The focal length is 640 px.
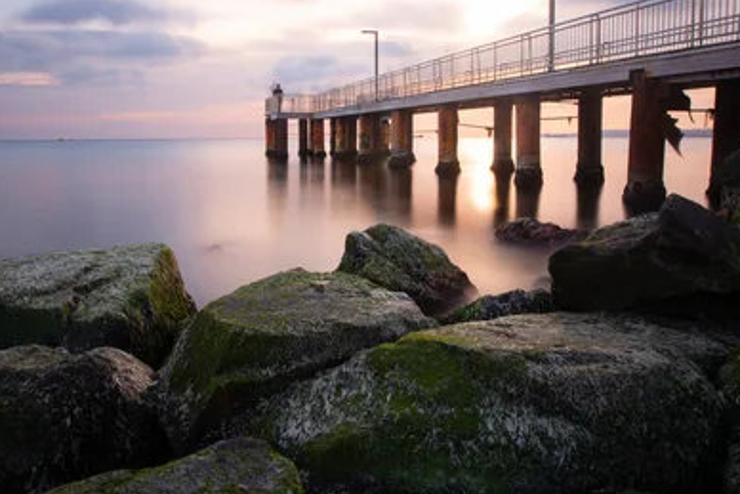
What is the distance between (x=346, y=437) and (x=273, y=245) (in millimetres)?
12244

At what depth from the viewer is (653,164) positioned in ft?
54.7

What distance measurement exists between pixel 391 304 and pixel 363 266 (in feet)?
7.88

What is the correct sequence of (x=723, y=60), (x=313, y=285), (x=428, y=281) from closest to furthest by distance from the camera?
(x=313, y=285)
(x=428, y=281)
(x=723, y=60)

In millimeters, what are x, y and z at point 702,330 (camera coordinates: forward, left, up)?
(4371, -2244, -559)

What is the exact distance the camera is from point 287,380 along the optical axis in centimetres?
386

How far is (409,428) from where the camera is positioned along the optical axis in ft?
10.4

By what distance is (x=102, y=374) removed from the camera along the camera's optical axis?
12.5 ft

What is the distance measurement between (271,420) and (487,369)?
1.21 meters

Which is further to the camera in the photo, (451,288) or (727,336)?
(451,288)

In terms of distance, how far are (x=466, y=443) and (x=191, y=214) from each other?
1951 centimetres

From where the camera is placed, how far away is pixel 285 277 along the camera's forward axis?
17.4 feet

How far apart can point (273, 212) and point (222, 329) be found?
17498 mm

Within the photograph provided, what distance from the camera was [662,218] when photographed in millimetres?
4612

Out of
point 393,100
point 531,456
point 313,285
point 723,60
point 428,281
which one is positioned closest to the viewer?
point 531,456

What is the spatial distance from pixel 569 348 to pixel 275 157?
159ft

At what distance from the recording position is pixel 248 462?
2.84m

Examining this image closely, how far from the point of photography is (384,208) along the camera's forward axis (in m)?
20.8

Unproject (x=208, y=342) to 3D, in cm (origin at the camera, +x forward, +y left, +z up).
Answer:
(406, 102, -60)

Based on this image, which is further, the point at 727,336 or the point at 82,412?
the point at 727,336

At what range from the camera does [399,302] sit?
4.96 meters

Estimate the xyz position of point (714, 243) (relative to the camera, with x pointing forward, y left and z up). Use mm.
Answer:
(4437, -2383, 32)

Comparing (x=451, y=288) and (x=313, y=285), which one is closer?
(x=313, y=285)
